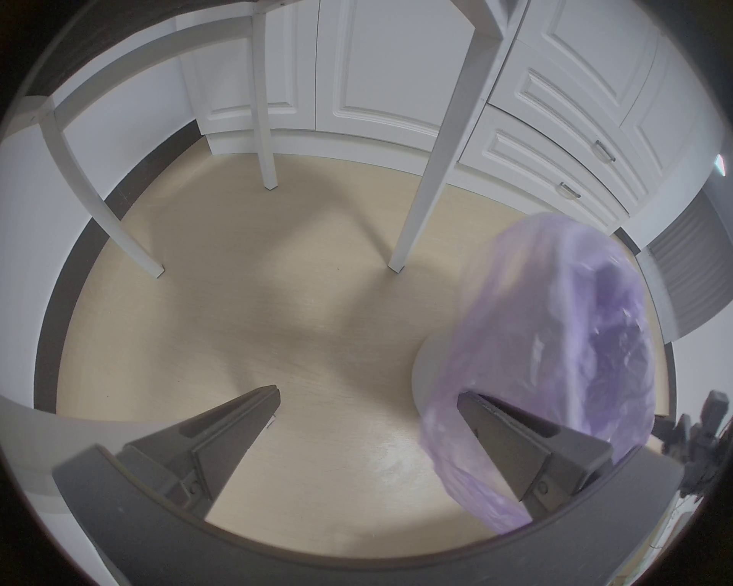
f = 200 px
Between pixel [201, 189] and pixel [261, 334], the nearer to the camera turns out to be pixel [261, 334].
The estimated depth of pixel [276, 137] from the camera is 455 millimeters.
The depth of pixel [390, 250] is 389 millimeters.
